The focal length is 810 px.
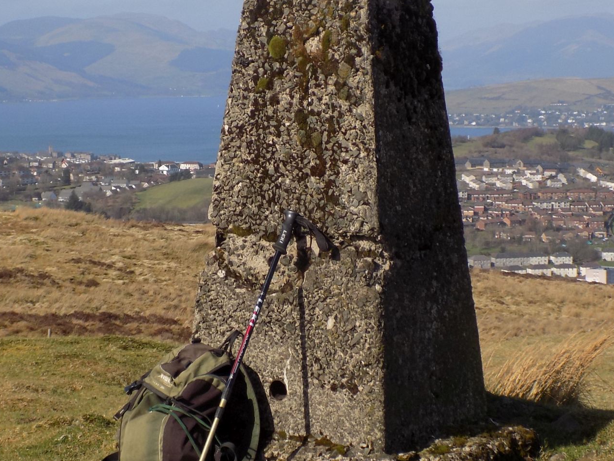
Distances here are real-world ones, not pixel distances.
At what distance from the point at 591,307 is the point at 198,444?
22.8 meters

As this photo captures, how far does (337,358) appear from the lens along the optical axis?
199 inches

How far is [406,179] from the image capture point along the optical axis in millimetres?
5203

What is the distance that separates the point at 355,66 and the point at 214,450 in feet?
8.23

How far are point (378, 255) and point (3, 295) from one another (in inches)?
727

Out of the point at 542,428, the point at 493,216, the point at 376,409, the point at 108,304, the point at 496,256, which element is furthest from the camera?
the point at 493,216

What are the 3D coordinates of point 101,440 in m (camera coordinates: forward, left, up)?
(6.42, 1.65, -1.69)

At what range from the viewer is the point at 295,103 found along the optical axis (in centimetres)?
517

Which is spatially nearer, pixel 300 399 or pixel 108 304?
pixel 300 399

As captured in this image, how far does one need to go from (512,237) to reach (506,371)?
57.0 m

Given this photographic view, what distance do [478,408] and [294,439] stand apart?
1.42m

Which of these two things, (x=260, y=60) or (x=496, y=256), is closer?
(x=260, y=60)

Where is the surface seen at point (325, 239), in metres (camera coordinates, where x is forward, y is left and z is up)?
(5.06, -0.11, -0.06)

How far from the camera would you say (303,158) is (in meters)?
5.14

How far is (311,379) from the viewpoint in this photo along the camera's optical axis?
204 inches

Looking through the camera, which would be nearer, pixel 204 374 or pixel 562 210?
pixel 204 374

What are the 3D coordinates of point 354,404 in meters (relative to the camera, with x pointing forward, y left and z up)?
(5.03, -0.29, -1.07)

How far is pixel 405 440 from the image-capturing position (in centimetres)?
512

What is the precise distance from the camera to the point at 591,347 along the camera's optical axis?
341 inches

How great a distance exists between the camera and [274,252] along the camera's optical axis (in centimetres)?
524

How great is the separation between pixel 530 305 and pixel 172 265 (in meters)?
12.0

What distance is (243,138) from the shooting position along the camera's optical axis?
17.5 ft

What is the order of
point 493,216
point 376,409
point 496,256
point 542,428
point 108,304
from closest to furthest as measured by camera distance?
point 376,409, point 542,428, point 108,304, point 496,256, point 493,216
